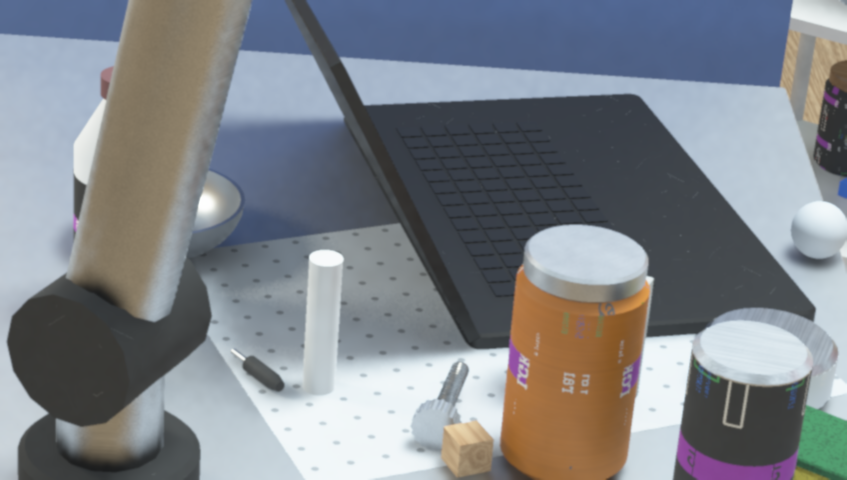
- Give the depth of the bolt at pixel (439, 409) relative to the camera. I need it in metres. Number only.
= 1.3
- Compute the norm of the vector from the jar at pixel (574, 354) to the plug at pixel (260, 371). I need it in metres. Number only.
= 0.2
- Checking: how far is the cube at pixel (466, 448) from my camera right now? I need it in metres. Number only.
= 1.3
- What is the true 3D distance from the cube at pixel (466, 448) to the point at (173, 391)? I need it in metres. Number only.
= 0.2
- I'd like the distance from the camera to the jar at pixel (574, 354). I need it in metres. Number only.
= 1.3
